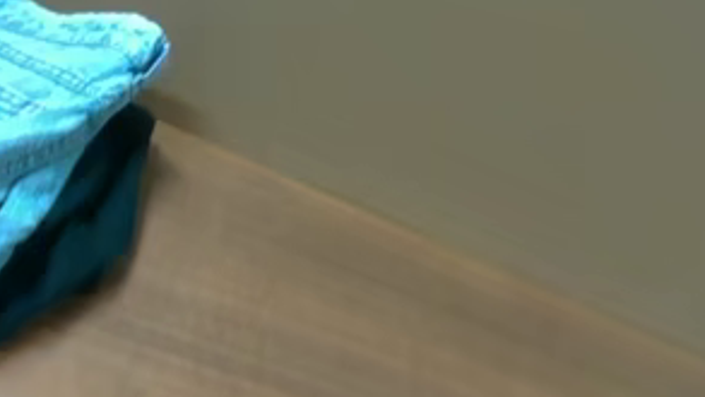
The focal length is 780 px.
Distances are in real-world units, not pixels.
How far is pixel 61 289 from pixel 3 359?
0.143ft

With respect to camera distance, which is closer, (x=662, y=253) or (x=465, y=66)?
(x=465, y=66)

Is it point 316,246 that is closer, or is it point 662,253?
point 316,246

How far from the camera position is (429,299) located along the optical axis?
57.5 centimetres

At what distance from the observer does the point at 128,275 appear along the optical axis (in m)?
0.474

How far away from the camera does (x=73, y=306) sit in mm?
436

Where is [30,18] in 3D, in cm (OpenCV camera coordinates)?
(-21.7, -12.2, 55.8)

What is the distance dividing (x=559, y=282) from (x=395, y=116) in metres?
0.200

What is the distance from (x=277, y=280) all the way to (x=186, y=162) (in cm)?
13.9

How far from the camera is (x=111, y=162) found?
1.655ft

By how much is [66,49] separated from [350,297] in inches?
9.64

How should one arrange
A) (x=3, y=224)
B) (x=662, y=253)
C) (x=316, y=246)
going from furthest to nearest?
(x=662, y=253), (x=316, y=246), (x=3, y=224)

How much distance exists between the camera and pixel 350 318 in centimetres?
52.0

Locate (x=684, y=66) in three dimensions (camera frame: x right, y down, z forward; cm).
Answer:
(24.1, -9.6, 54.9)

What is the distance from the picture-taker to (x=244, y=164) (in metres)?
0.640

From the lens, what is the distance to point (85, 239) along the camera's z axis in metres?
0.450

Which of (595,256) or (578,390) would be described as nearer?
(578,390)

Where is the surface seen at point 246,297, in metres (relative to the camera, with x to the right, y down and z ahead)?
(-0.065, 0.062, 0.500)

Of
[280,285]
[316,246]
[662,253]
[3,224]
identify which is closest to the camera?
[3,224]

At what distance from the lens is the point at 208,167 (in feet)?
2.019

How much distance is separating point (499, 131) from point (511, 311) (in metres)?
0.142

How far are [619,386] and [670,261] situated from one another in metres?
0.120

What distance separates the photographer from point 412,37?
0.579 metres
